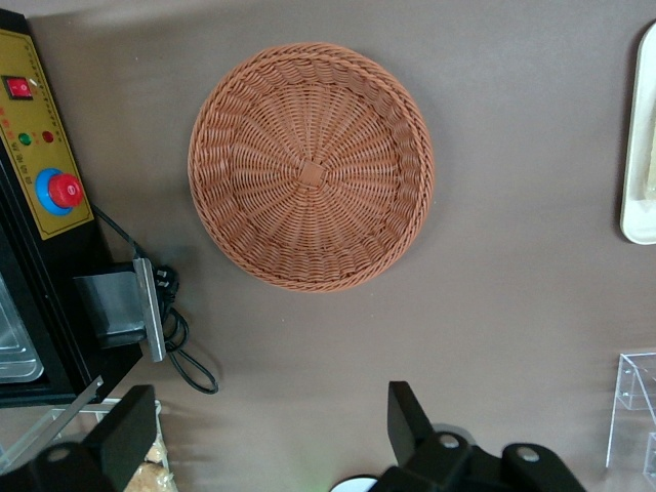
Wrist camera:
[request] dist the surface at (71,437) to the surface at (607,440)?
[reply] 36.1 inches
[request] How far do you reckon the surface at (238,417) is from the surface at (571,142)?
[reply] 25.5 inches
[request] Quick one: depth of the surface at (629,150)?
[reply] 18.8 inches
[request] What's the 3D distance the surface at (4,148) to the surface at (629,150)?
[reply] 28.2 inches
